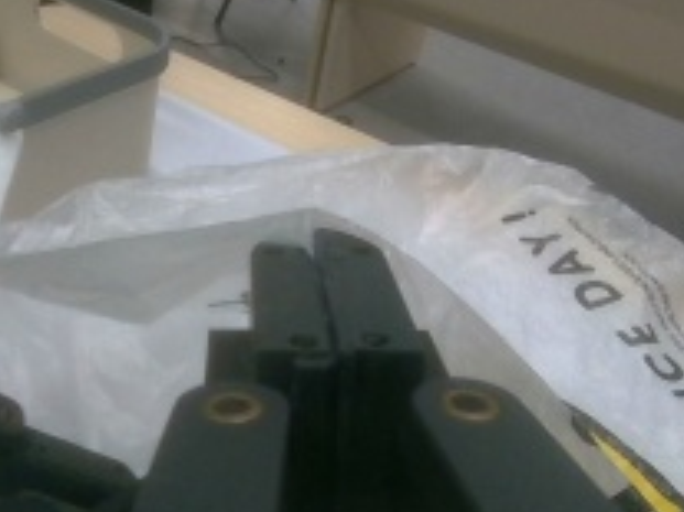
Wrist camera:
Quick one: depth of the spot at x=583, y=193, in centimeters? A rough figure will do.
34 centimeters
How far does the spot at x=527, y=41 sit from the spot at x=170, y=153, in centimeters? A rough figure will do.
134 centimeters
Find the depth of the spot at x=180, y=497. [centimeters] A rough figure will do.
7 centimeters
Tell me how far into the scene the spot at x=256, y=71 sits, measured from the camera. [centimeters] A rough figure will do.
214 centimeters
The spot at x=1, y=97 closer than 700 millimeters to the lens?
yep
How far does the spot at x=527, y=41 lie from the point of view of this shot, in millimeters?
1628 millimeters
